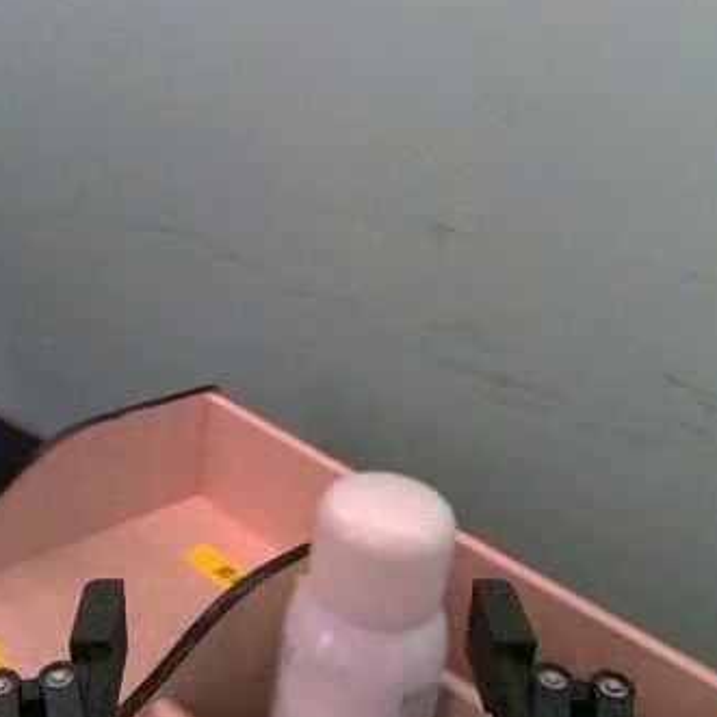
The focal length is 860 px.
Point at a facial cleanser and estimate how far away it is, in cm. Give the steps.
Location: (362, 624)
Edges: (285, 618), (450, 641)
Size in the image = sqrt((450 - 285)**2 + (641 - 618)**2) = 167 px
Real size ~ 4.3 cm
Distance from the camera = focal length * real size / size in the image = 860 * 4.3 / 167 = 22.1 cm
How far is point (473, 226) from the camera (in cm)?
37.0
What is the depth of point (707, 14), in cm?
29.6
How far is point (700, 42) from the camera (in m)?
0.299
